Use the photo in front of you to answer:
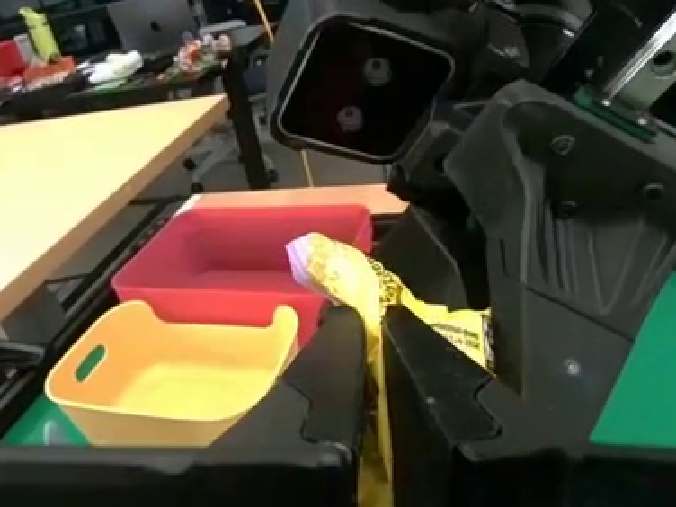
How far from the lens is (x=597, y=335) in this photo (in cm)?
12.1

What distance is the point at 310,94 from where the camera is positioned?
16.0cm

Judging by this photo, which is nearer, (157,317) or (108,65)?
(157,317)

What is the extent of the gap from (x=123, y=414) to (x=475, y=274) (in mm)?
239

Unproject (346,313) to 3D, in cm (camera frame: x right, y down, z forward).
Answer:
(0.1, 1.1, 10.5)

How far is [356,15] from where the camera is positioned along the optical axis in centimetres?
14.7

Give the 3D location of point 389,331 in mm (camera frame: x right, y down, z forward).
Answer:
(8, 13, 95)

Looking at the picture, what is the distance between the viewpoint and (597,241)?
0.132 m

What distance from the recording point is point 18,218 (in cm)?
70.5

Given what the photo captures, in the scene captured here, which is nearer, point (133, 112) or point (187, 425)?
point (187, 425)

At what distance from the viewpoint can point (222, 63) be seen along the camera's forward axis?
1741 mm

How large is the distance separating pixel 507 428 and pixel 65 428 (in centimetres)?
40.6

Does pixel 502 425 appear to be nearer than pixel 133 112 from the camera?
Yes

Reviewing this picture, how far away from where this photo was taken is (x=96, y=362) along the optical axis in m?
0.388

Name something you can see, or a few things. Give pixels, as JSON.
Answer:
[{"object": "yellow packet", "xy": [371, 385]}]

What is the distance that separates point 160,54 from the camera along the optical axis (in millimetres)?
2028

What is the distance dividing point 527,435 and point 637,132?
9.5 centimetres

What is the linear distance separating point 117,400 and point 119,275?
0.304 ft
